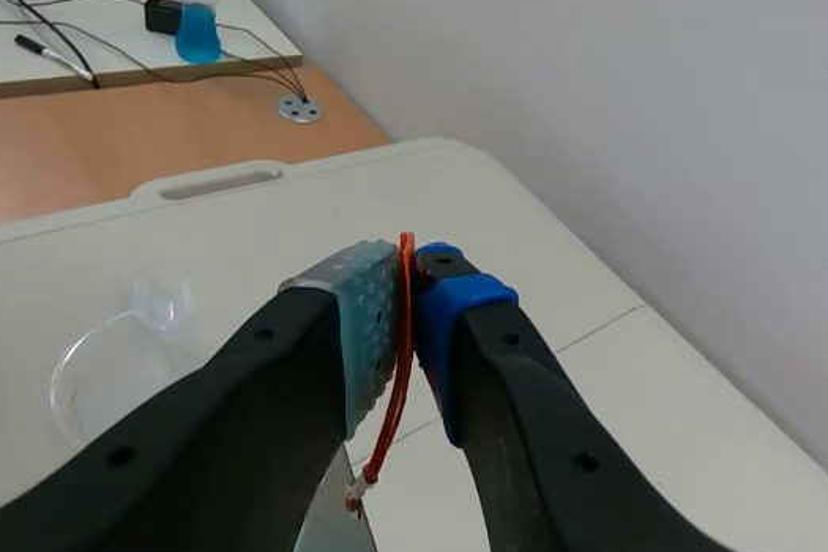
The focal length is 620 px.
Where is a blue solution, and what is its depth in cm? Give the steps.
Position in the image: (197, 44)
Opposite edges: (197, 3), (197, 63)
Span in pixels = 63 − 3 = 60 px
True span ≈ 9.1 cm
Distance from the camera = focal length × true span ÷ span in pixels = 620 × 9.1 ÷ 60 = 94.0 cm
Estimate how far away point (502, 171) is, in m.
0.64
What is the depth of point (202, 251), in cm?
45.9
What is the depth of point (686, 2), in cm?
58.0
